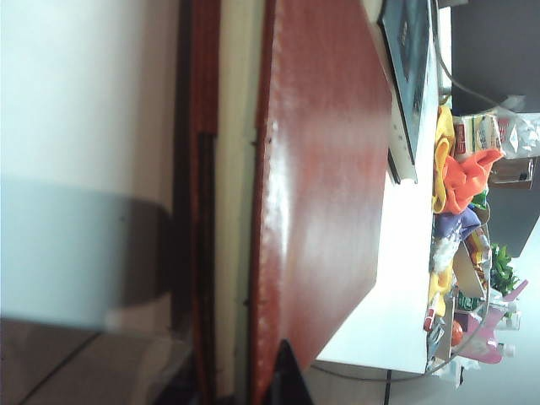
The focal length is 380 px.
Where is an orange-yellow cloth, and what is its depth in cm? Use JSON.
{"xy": [445, 137], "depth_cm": 89.3}
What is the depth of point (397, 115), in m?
0.31
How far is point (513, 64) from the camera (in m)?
0.85
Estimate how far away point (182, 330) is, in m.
0.12
